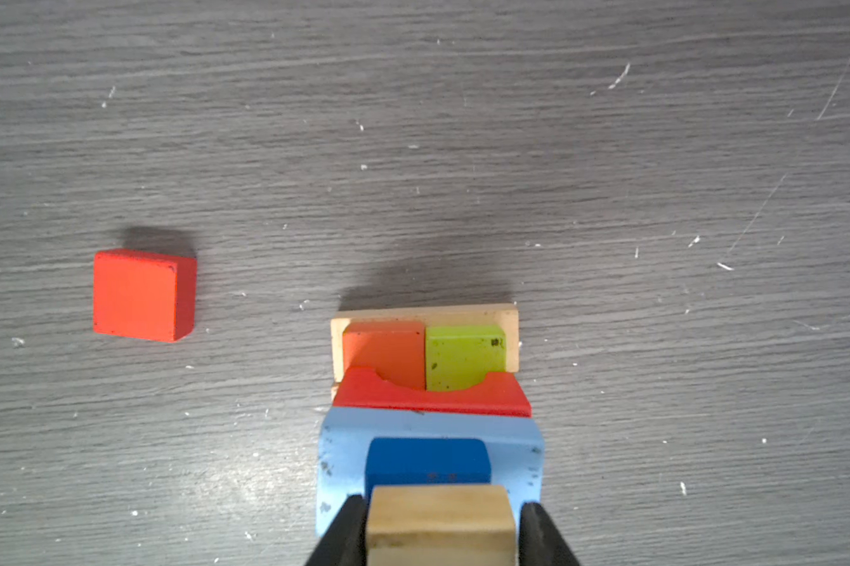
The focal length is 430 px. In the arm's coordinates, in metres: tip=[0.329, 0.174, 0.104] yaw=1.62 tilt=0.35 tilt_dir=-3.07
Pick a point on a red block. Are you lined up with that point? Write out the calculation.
Red block: at (144, 284)
Spot straight below the gripper: (447, 519)
Error right in the image ≈ -0.114 m
Error up in the image ≈ 0.040 m
Image right, in the arm's axes = (cos(yaw), sin(yaw)) = (cos(1.62), sin(1.62)) = (-0.049, 0.999)
Image up, in the arm's axes = (-sin(yaw), cos(yaw)) = (-0.999, -0.049)
Move = error right · image right + error up · image up = -0.114 · (-0.049, 0.999) + 0.040 · (-0.999, -0.049) = (-0.034, -0.116) m
Target = tip + move = (0.329, 0.174) + (-0.034, -0.116) = (0.295, 0.058) m
Distance to move = √((-0.034)² + (-0.116)²) = 0.121 m
Lined up (within 0.02 m)? 0.121 ≥ 0.02, so no
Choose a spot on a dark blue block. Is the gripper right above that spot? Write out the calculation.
Dark blue block: at (403, 461)
Spot straight below the gripper: (447, 519)
Error right in the image ≈ -0.011 m
Error up in the image ≈ 0.007 m
Image right, in the arm's axes = (cos(yaw), sin(yaw)) = (cos(1.62), sin(1.62)) = (-0.049, 0.999)
Image up, in the arm's axes = (-sin(yaw), cos(yaw)) = (-0.999, -0.049)
Move = error right · image right + error up · image up = -0.011 · (-0.049, 0.999) + 0.007 · (-0.999, -0.049) = (-0.006, -0.011) m
Target = tip + move = (0.329, 0.174) + (-0.006, -0.011) = (0.323, 0.163) m
Distance to move = √((-0.006)² + (-0.011)²) = 0.013 m
Lined up (within 0.02 m)? 0.013 < 0.02, so yes
